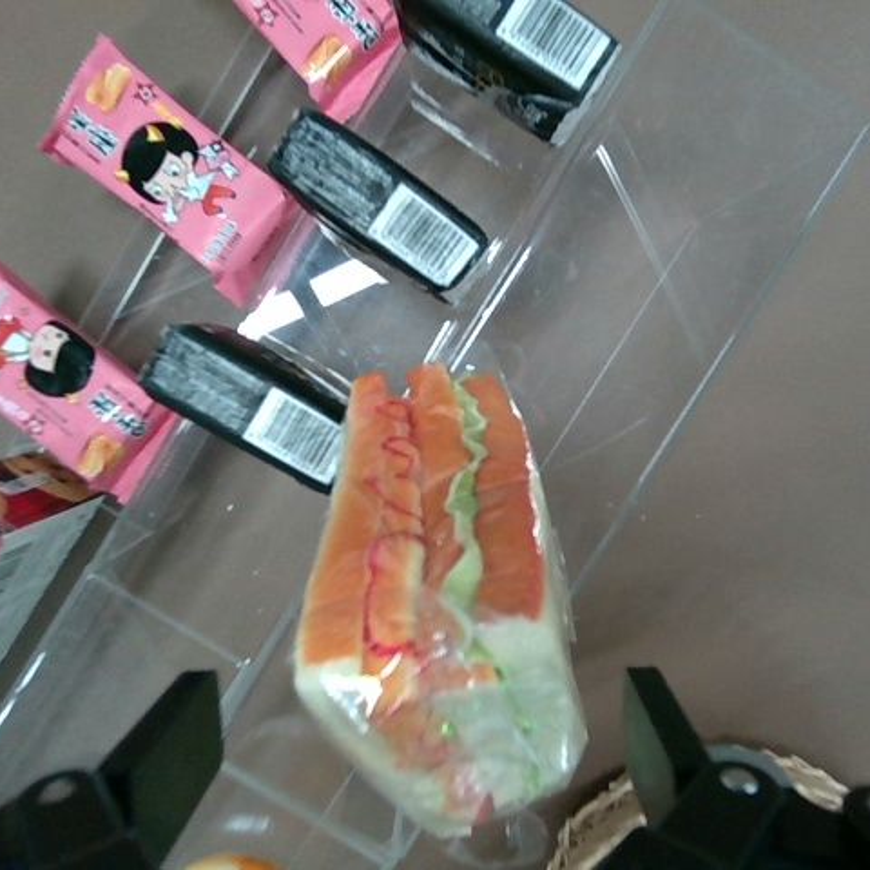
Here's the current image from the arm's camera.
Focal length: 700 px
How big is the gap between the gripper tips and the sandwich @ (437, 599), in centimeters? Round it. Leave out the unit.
3
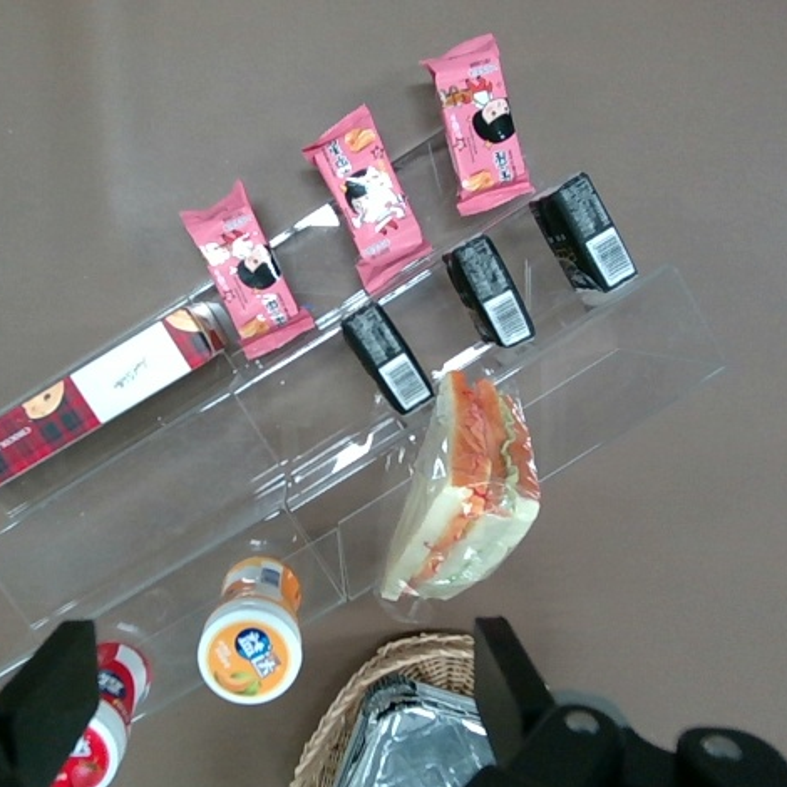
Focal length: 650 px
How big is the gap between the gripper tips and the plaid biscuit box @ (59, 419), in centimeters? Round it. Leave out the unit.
34
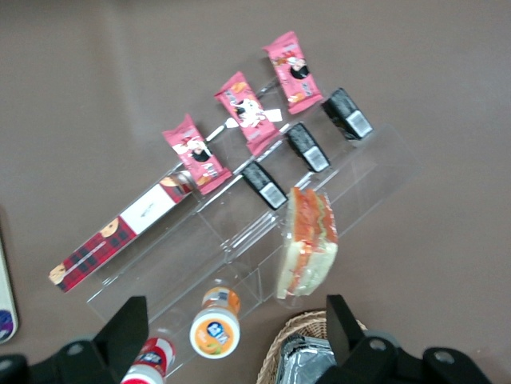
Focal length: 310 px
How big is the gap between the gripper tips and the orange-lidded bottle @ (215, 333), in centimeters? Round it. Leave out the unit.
22
